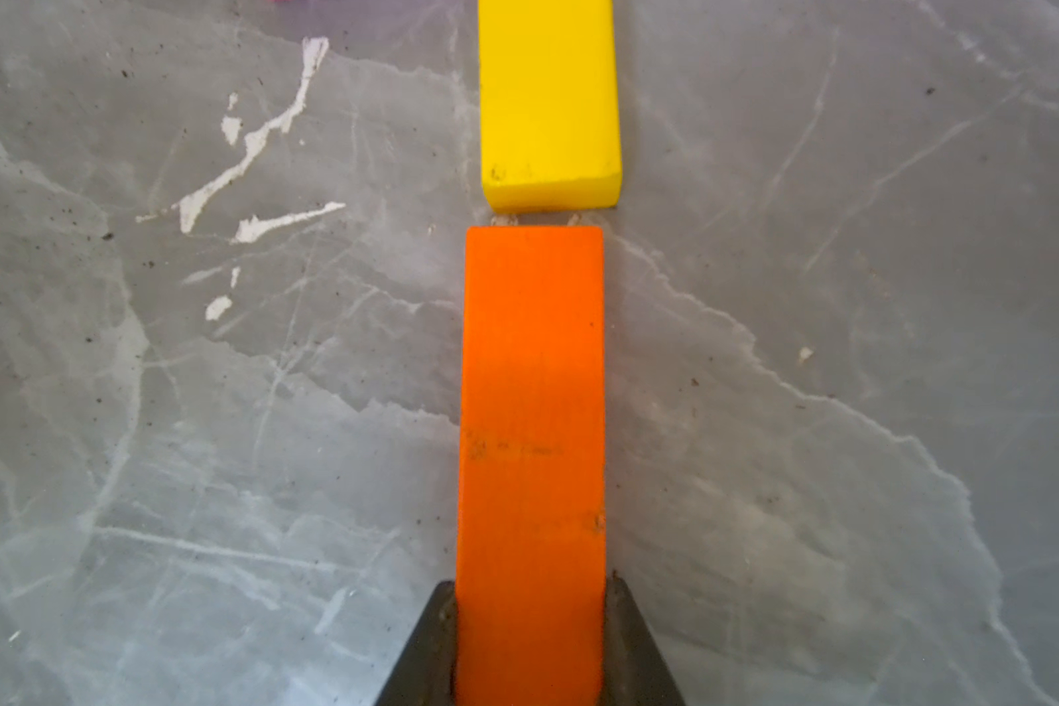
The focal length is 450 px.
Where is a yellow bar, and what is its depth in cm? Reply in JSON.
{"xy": [548, 75], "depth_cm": 9.5}
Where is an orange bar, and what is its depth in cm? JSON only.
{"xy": [532, 433], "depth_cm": 8.8}
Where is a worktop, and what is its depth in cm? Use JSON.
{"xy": [147, 433], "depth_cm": 11.3}
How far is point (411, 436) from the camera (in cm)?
10.7
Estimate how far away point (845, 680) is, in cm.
9.2
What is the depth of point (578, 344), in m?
0.090
